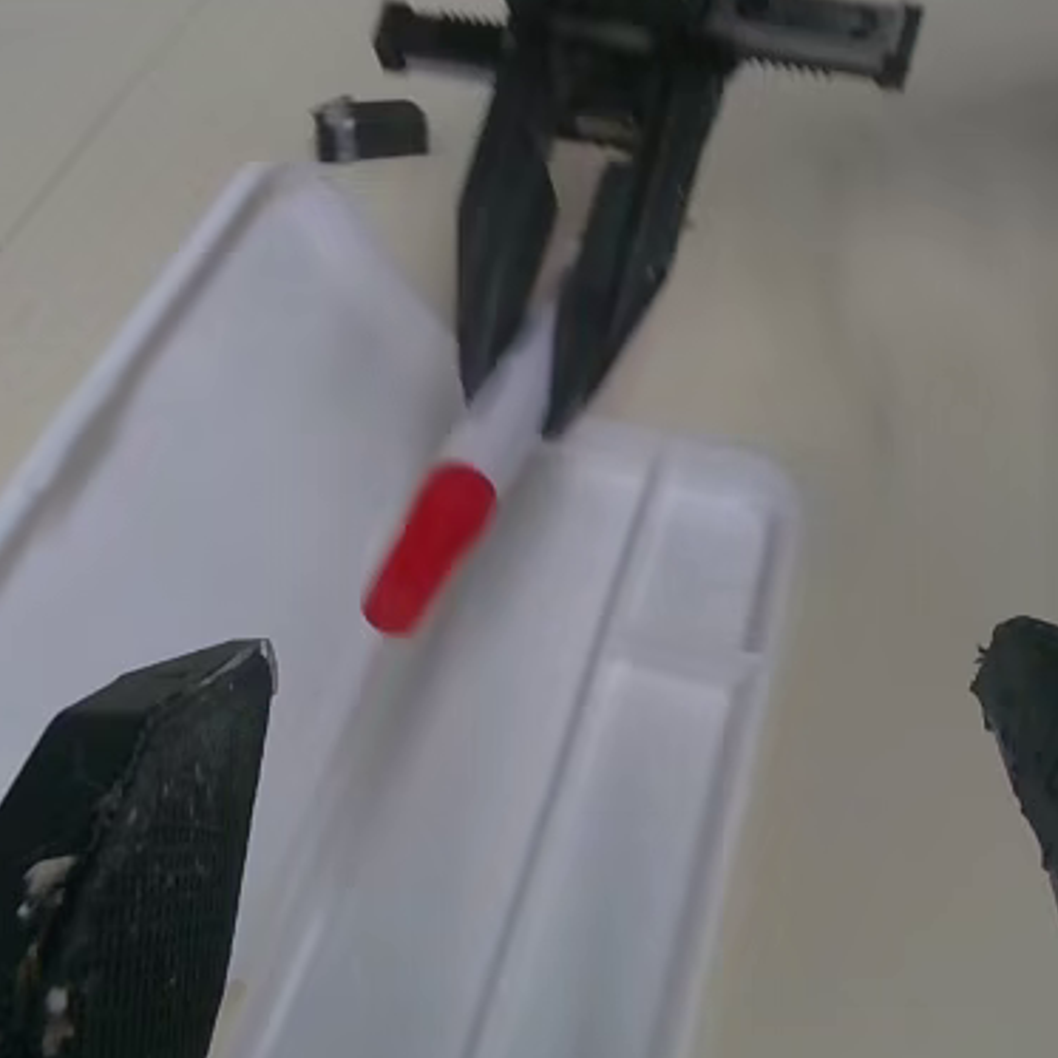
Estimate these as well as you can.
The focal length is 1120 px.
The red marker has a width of 0.013 m.
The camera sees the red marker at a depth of 0.202 m.
